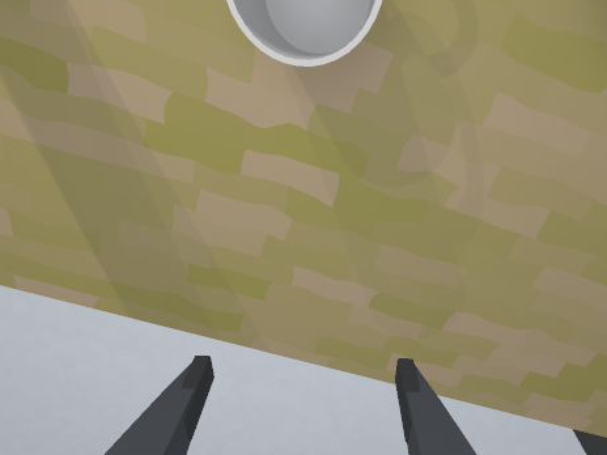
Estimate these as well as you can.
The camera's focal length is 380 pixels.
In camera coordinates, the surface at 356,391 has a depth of 5 ft.
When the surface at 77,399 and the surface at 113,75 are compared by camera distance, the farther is the surface at 77,399.
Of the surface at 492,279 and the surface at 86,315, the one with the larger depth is the surface at 86,315.
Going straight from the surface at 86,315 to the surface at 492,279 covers 5 ft.
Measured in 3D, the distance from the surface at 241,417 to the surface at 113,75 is 6 ft.
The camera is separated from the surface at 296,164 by 1 ft.
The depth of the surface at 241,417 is 6 ft.
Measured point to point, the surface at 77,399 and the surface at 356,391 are 4 ft apart.
